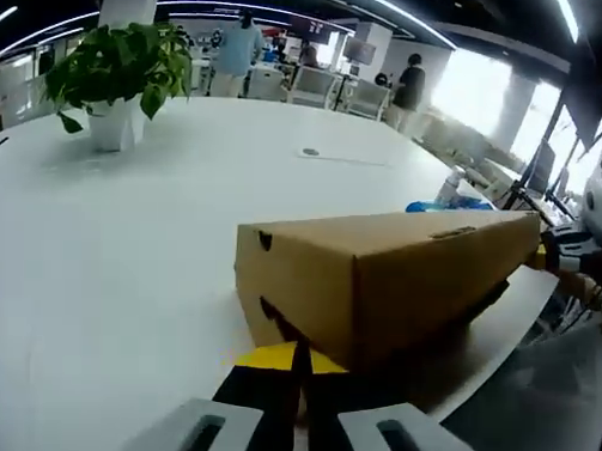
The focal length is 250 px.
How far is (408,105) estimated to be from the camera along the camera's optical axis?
282.3 cm

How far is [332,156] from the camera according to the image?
62.8 cm

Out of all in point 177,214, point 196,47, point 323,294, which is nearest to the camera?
point 323,294

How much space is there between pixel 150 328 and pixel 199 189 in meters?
0.25

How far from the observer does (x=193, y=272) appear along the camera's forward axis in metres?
0.27

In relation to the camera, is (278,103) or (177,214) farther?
(278,103)

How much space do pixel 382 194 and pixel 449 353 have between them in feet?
1.19

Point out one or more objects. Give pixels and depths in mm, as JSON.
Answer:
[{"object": "white table", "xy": [89, 262], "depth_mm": 225}, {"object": "cardboard shoe box", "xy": [388, 280], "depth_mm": 81}]

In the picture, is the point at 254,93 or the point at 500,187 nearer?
the point at 500,187

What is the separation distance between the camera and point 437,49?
3.62 metres

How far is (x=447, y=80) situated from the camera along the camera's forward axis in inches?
143.85

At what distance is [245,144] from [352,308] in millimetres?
565

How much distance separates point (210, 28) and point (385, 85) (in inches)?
182.51

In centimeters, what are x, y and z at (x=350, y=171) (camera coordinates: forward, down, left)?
(57.8, -12.7, -11.5)

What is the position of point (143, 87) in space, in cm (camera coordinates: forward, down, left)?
(37.0, -27.2, 31.2)

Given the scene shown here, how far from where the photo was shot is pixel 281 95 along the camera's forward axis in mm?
2676

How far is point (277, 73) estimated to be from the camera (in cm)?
256.8

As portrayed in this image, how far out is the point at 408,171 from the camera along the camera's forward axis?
2.294 feet
